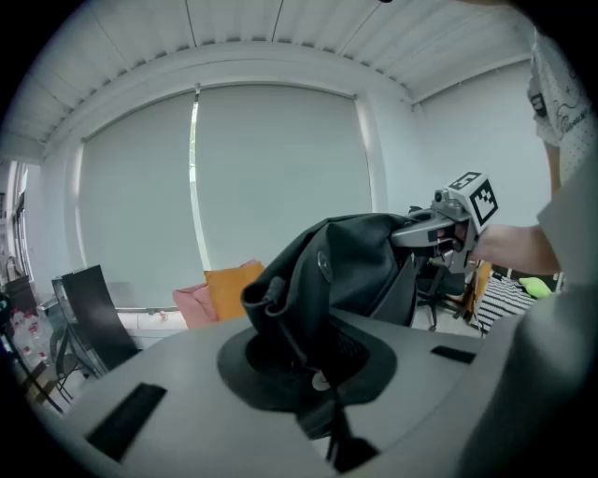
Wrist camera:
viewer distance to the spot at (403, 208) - 53.5 inches
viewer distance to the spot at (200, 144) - 36.6 inches
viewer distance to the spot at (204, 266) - 42.7 inches
